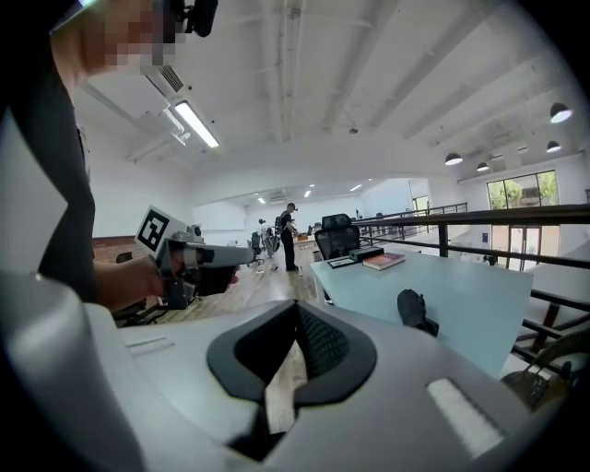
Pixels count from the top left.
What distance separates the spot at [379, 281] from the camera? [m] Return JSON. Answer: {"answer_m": 0.620}
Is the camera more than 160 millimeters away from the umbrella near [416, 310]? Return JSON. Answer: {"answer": true}
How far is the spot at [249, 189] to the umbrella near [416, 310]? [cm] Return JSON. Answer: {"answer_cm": 371.2}
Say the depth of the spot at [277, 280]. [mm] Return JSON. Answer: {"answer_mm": 2992}
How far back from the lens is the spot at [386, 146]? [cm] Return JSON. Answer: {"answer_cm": 348.7}
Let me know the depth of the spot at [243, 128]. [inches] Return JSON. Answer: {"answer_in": 101.5}
